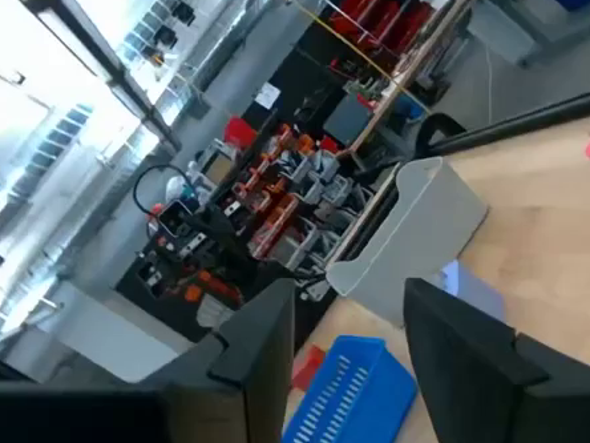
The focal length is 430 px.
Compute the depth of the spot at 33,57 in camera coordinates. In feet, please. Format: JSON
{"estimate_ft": 9.6}
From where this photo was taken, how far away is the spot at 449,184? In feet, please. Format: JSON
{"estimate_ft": 1.5}
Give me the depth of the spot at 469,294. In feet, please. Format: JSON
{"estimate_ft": 1.1}
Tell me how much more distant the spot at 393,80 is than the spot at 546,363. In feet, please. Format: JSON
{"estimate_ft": 7.7}
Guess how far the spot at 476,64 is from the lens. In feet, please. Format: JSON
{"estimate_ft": 13.9}
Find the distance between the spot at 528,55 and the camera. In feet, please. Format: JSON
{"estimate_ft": 10.0}
